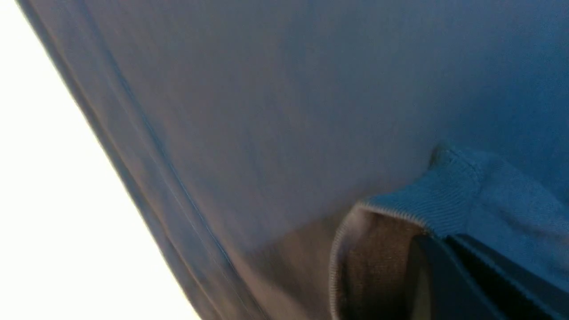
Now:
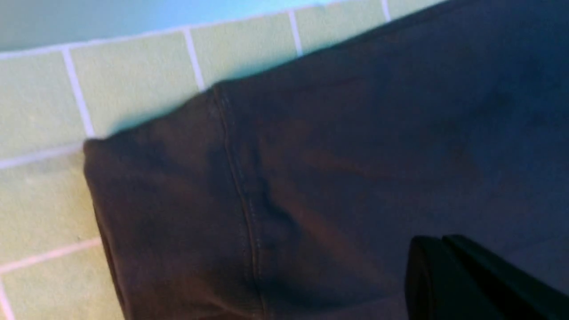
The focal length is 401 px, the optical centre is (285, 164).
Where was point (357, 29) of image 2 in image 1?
out of view
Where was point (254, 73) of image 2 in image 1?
out of view
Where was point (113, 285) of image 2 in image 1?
out of view
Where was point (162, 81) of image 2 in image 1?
out of view
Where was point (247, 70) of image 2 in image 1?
out of view
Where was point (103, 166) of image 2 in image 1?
out of view
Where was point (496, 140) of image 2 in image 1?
out of view
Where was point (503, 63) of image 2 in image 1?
out of view
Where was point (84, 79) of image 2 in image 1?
out of view
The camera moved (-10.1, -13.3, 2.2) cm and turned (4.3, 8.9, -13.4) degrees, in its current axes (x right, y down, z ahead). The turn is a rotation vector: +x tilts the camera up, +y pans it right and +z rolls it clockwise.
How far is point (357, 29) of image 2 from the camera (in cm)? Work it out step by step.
In image 1: out of view, so can't triangulate
Depth by eye ~ 19.8 cm
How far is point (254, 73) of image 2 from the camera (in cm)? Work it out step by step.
In image 1: out of view, so can't triangulate
Depth by eye ~ 18.1 cm
